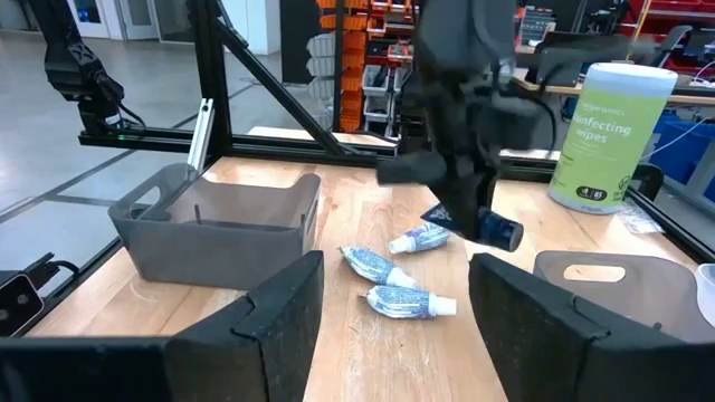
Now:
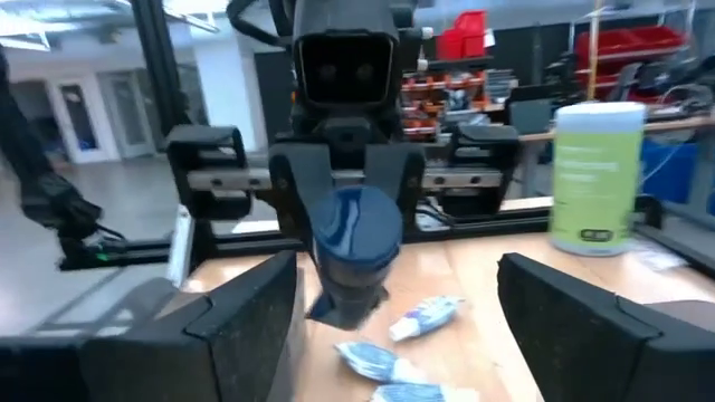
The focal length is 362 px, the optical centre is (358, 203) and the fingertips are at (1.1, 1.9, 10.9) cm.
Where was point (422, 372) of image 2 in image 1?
[413, 280]
